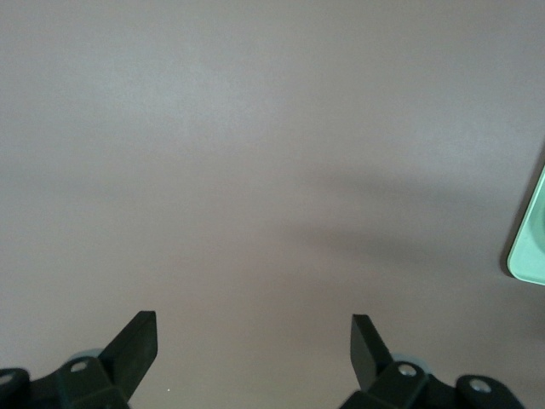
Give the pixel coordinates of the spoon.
not in view
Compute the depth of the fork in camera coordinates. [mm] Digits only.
not in the image
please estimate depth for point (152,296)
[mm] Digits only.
586
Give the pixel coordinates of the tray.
(530,247)
